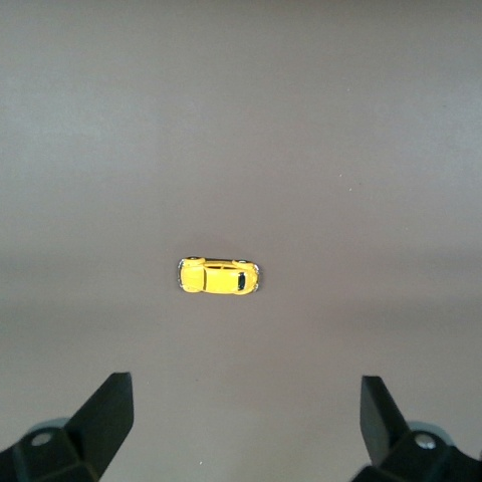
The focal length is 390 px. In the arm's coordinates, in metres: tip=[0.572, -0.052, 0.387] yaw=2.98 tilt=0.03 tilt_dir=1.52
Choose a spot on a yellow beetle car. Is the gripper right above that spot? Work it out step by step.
Yellow beetle car: at (200, 275)
Where the gripper would land: (264, 243)
Error right in the picture ≈ -0.086 m
Error up in the picture ≈ -0.038 m
Picture right, in the arm's axes = (cos(yaw), sin(yaw)) = (cos(2.98), sin(2.98)) = (-0.987, 0.161)
Picture up, in the arm's axes = (-sin(yaw), cos(yaw)) = (-0.161, -0.987)
Move = error right * picture right + error up * picture up = -0.086 * (-0.987, 0.161) + (-0.038) * (-0.161, -0.987) = (0.091, 0.024) m
Target = tip + move = (0.572, -0.052) + (0.091, 0.024) = (0.663, -0.028) m
Distance to move = sqrt(0.091^2 + 0.024^2) = 0.094 m
Lined up (within 0.02 m)? 0.094 >= 0.02, so no
